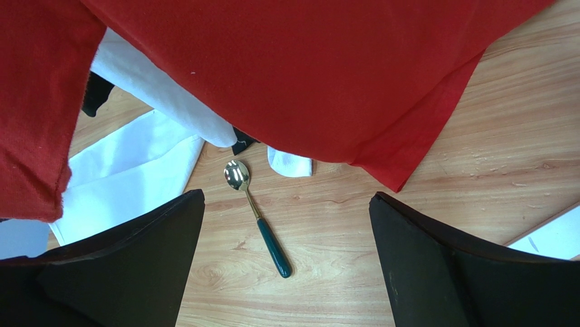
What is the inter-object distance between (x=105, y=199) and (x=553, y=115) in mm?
732

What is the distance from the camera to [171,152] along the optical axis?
538 mm

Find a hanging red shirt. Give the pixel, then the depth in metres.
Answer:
(306,68), 0.172 metres

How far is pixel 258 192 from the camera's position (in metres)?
0.424

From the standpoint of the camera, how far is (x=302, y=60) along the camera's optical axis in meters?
0.165

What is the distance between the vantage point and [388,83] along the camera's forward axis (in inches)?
9.43

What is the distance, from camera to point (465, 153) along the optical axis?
303 millimetres

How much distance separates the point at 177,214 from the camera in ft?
0.377

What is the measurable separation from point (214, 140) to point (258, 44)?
23.0 centimetres

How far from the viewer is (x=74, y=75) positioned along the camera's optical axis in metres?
0.115

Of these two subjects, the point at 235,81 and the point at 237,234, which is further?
the point at 237,234

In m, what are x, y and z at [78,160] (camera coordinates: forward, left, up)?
(0.713, 0.512, 0.006)

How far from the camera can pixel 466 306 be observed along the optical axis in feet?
0.221

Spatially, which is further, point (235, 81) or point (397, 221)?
point (235, 81)

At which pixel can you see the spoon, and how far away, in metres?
[269,239], 0.388 metres

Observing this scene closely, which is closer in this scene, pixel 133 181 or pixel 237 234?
pixel 237 234

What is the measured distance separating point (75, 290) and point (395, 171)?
31.5 centimetres

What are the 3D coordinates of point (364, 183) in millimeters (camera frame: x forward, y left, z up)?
(350, -94, -25)

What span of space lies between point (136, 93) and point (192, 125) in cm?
6.8
